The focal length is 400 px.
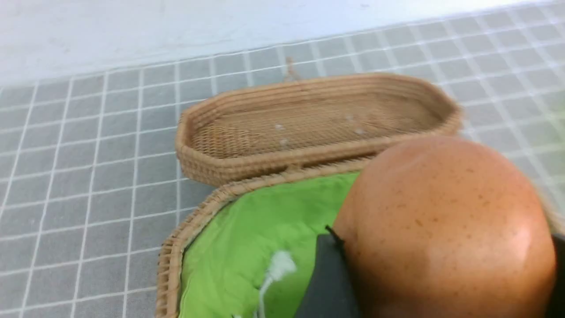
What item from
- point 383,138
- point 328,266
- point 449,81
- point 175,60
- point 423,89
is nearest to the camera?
point 328,266

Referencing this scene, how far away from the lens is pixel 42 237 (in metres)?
0.417

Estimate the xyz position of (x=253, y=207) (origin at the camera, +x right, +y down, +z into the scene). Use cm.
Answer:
(-2.4, 3.3, 30.2)

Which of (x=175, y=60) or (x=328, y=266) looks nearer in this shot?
(x=328, y=266)

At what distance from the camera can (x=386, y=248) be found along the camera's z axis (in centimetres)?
9.4

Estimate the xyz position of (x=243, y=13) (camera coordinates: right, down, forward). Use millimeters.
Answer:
(-55, -198, 524)

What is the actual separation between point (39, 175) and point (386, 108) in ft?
1.334

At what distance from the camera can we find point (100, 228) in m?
0.418

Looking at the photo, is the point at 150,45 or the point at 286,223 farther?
the point at 150,45

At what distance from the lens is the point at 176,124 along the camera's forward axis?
0.496 metres

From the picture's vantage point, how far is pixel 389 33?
56.9 centimetres

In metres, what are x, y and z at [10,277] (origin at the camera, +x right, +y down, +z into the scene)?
(-0.271, 0.112, 0.394)

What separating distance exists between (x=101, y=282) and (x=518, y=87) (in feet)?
1.708

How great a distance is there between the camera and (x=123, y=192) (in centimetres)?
44.3

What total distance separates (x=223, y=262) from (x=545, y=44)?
0.515 m

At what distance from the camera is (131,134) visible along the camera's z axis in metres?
0.490

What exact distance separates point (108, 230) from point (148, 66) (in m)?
0.252

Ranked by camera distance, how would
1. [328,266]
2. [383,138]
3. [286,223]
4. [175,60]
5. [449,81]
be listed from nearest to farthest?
[328,266] < [286,223] < [383,138] < [449,81] < [175,60]

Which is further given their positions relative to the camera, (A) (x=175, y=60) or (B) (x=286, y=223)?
(A) (x=175, y=60)

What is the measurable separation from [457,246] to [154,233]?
369 millimetres

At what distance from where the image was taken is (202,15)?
20.35 inches

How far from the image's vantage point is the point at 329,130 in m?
0.440

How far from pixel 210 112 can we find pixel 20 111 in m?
0.275
